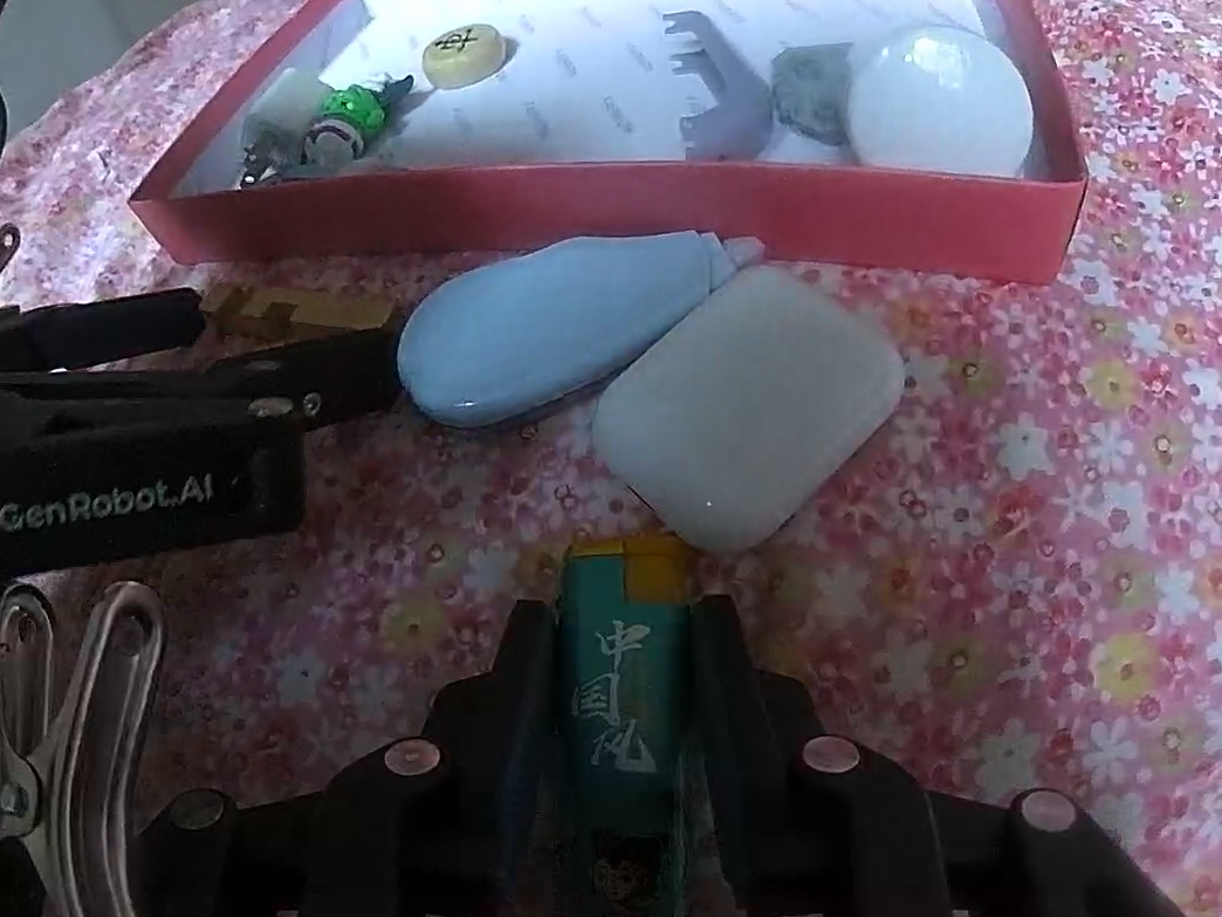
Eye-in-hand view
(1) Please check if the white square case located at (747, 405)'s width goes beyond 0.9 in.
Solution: yes
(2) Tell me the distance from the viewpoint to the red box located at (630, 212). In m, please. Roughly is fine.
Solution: 0.16 m
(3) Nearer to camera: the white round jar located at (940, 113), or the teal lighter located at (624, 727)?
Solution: the teal lighter
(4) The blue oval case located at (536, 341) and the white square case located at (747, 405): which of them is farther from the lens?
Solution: the blue oval case
